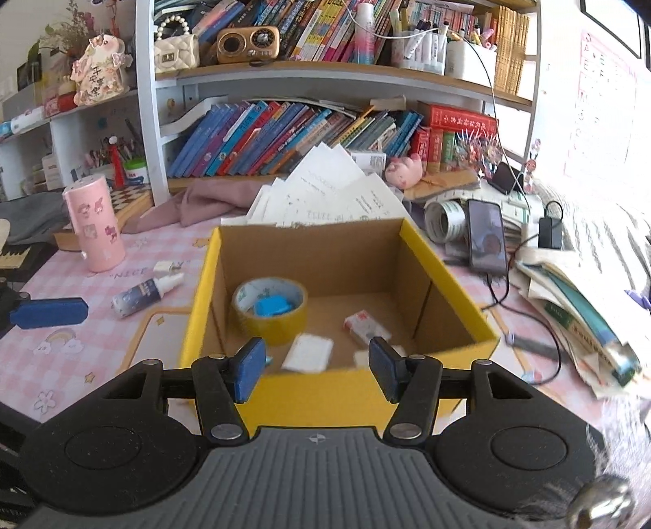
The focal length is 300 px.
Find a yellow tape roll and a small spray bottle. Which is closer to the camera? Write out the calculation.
Yellow tape roll: pixel (281, 329), depth ≈ 33.5 cm
Small spray bottle: pixel (147, 292), depth ≈ 37.7 cm
Depths: 33.5 < 37.7
Closer: yellow tape roll
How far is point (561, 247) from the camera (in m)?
0.473
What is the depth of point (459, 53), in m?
0.474
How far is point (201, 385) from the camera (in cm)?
7.8
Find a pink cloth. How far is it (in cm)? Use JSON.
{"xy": [206, 199], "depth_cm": 62.2}
